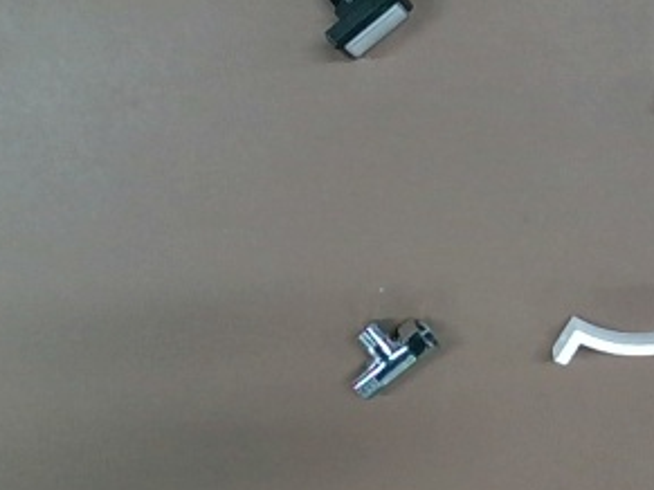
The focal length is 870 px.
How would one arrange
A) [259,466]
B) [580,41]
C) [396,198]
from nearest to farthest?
[580,41] → [396,198] → [259,466]

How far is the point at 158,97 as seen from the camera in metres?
0.56

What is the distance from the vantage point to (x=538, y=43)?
1.662 ft

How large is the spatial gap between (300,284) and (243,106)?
0.12 metres

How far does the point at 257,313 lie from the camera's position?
564 millimetres

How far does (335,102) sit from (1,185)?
22.2 centimetres

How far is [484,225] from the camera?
52.8 cm

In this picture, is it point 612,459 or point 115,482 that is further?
point 115,482

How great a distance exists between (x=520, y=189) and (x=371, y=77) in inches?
4.43

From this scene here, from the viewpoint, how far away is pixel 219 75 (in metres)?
0.55

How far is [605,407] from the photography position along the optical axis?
0.53 metres

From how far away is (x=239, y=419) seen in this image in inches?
22.71

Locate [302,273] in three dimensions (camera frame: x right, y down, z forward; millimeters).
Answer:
(-14, 18, 555)

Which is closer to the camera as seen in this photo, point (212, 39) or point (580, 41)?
point (580, 41)

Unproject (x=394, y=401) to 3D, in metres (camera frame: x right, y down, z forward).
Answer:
(0.044, 0.100, 0.554)

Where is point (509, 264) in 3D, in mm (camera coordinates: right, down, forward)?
(112, 12, 527)

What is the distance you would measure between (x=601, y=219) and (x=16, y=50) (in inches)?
14.77

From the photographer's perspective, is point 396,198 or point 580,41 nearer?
point 580,41

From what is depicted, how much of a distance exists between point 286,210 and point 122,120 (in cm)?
11.6

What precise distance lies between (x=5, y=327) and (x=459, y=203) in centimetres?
30.6

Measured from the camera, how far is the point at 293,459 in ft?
1.88

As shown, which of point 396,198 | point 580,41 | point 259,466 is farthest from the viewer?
point 259,466

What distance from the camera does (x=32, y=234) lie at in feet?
1.93
